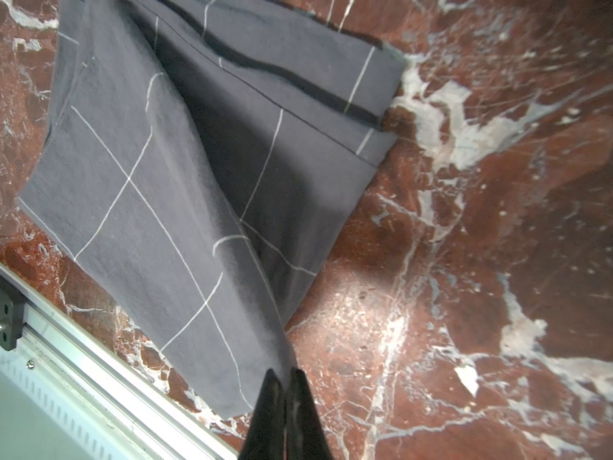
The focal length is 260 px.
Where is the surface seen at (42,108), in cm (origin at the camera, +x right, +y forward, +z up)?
(-22.2, 19.8, 9.5)

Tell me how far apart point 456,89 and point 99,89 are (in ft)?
0.732

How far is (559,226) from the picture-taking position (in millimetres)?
129

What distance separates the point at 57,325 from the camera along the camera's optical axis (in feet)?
0.810

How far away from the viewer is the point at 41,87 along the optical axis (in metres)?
0.196

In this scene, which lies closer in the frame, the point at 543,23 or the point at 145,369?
the point at 543,23

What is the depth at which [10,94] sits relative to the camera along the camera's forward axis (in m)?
0.208

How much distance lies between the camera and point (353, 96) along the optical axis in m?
0.137

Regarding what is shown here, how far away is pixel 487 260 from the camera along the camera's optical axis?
138mm

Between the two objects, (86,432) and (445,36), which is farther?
(86,432)

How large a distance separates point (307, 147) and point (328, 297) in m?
0.085

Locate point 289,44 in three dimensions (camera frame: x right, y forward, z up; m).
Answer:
(-0.010, 0.137, 0.092)

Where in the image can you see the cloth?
[170, 178]

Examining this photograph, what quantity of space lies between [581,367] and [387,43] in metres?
0.174

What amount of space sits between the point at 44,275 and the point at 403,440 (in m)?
0.341

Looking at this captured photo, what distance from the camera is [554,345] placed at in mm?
137

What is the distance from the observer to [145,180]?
170 mm

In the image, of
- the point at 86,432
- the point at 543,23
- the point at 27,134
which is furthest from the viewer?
the point at 86,432
